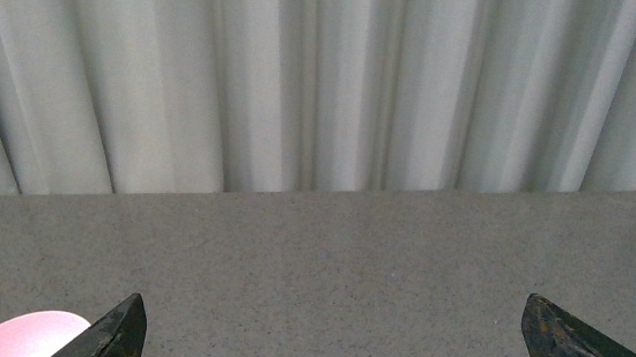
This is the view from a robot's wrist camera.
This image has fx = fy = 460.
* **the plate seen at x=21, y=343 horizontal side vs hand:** Left.
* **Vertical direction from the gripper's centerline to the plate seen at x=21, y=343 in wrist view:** Down.
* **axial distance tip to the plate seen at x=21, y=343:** 225 mm.
